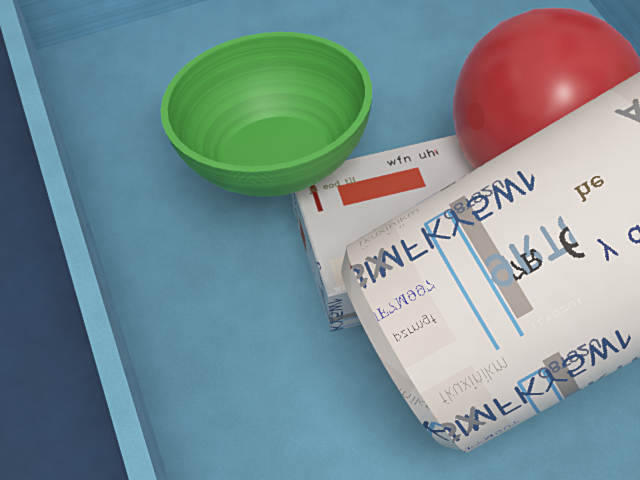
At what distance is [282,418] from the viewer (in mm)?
406

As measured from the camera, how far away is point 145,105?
510 millimetres

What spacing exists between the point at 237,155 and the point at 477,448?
16.3cm

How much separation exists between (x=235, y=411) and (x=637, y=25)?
276mm

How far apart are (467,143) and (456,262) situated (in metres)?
0.104

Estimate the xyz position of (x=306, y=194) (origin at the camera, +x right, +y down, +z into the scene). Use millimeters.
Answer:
(-6, -20, 435)

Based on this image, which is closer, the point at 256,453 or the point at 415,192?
the point at 256,453

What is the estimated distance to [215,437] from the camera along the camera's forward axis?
0.403 m

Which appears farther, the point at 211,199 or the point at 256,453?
the point at 211,199

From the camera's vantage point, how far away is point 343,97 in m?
0.446

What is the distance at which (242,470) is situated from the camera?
1.292ft

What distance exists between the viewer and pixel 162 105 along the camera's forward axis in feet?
1.397

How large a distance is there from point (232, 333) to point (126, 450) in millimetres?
113

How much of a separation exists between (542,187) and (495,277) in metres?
0.034

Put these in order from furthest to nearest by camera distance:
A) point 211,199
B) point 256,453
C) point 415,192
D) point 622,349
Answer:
point 211,199 → point 415,192 → point 256,453 → point 622,349

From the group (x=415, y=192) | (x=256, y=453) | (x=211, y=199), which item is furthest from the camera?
(x=211, y=199)

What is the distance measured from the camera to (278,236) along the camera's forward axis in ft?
1.505

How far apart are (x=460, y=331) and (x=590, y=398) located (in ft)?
0.355

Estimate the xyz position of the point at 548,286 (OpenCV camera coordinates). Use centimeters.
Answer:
(7.2, 1.5, 31.9)

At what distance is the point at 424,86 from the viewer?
1.668ft

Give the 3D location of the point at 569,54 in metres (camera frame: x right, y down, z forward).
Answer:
(0.095, -0.071, 0.387)

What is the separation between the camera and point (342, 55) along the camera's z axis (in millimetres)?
439
